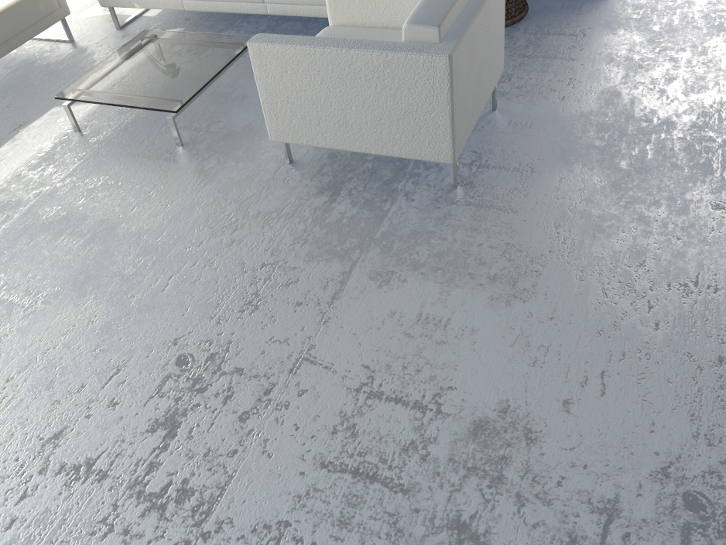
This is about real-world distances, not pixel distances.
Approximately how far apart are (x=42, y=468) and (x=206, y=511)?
54cm

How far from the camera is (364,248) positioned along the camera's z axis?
2521 mm

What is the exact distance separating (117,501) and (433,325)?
1.06m

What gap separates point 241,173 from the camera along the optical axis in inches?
118

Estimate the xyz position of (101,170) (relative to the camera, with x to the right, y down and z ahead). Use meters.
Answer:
(-1.21, -0.47, 3.14)

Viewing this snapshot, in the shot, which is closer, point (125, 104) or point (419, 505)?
point (419, 505)

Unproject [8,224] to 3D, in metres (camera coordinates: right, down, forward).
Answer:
(-1.51, -0.21, 2.91)

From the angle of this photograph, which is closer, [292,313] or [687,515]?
[687,515]

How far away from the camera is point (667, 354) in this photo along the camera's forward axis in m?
2.02

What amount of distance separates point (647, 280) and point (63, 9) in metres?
3.76

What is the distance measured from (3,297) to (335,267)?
126cm

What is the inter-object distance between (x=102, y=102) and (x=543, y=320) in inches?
90.3

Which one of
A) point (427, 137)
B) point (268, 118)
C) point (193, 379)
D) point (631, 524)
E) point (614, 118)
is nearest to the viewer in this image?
point (631, 524)

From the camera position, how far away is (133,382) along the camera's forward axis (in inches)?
85.8

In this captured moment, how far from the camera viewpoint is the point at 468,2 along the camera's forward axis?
2570 mm

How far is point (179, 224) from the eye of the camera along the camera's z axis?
2.77 m

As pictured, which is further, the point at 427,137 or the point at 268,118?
the point at 268,118

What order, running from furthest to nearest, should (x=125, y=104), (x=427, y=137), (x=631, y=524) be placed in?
1. (x=125, y=104)
2. (x=427, y=137)
3. (x=631, y=524)

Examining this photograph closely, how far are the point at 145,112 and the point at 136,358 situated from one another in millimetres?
1703

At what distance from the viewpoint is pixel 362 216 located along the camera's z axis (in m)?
2.66

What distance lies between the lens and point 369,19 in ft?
9.94

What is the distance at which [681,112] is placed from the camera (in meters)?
2.92

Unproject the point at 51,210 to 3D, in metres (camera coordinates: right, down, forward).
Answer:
(-1.35, -0.27, 2.95)
